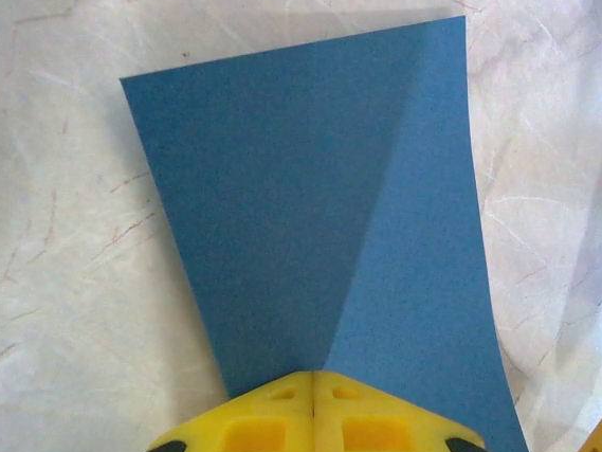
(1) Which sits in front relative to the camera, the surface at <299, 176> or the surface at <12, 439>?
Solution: surface at <12, 439>
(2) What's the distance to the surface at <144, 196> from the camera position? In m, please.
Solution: 0.069
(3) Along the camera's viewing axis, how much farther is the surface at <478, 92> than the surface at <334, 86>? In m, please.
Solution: 0.034
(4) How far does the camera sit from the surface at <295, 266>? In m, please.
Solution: 0.089
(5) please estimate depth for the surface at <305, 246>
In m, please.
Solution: 0.090
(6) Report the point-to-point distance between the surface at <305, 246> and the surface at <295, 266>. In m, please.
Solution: 0.005
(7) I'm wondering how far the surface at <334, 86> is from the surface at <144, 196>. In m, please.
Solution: 0.047
